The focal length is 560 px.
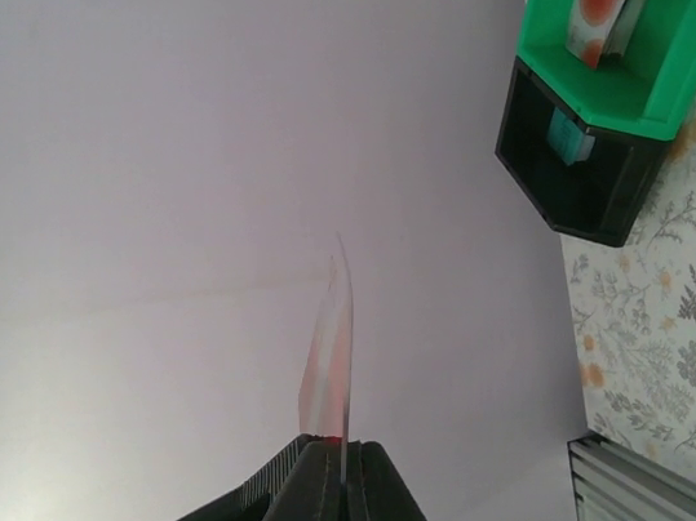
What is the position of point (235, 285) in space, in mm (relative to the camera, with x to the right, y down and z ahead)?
(-136, 31, 670)

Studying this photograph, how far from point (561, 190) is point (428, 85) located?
22.5cm

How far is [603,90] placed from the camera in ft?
1.631

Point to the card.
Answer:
(331, 346)

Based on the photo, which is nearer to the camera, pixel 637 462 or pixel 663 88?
pixel 663 88

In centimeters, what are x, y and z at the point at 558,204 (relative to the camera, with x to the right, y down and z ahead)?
(21.8, -5.8, 57.7)

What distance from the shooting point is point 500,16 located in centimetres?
72.3

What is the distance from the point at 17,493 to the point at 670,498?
720 millimetres

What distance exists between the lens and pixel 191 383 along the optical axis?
0.662 meters

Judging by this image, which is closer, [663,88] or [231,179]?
[663,88]

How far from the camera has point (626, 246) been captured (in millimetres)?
572

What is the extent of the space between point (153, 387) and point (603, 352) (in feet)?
1.745

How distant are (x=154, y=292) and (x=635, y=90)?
54.4cm

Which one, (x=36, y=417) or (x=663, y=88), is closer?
(x=663, y=88)

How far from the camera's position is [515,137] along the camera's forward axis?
0.635 metres

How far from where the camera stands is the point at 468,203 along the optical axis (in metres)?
0.717

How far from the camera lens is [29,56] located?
629 millimetres

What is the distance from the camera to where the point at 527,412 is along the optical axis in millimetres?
735
